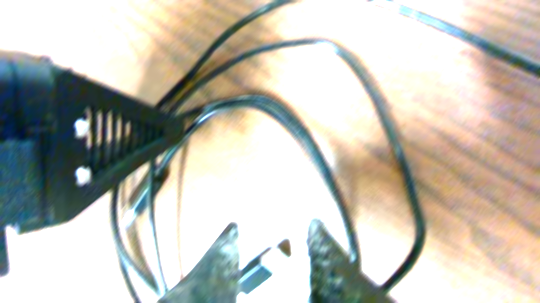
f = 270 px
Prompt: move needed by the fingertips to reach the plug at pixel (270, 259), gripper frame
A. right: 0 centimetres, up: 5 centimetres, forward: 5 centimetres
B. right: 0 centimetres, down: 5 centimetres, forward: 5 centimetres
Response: B.

